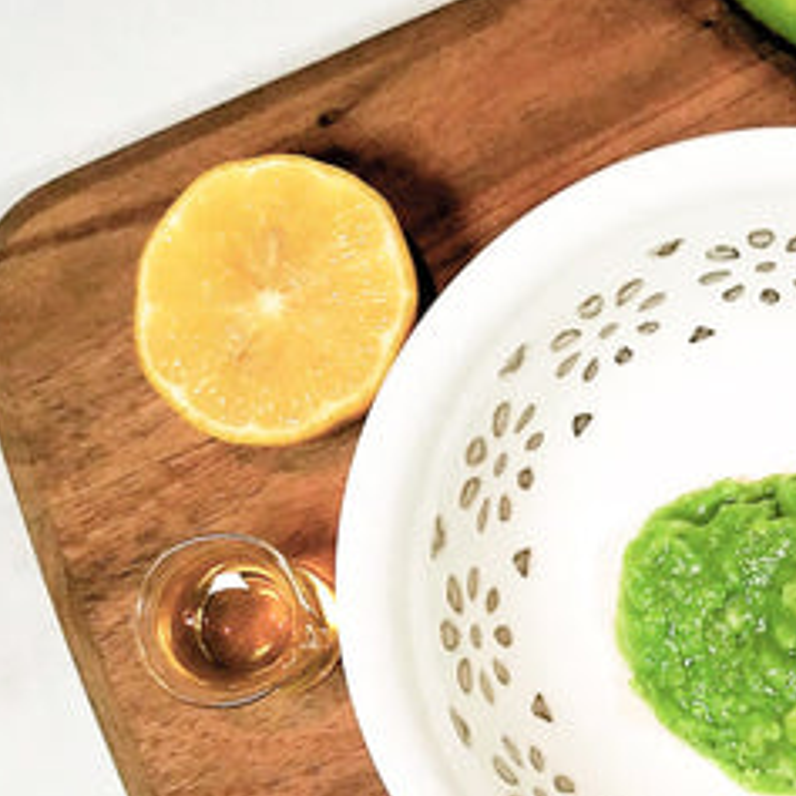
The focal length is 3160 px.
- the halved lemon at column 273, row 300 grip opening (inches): 2.4
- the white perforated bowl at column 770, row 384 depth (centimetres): 67.2
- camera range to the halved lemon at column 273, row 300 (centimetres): 64.4
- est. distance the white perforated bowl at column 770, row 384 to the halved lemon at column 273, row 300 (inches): 4.2
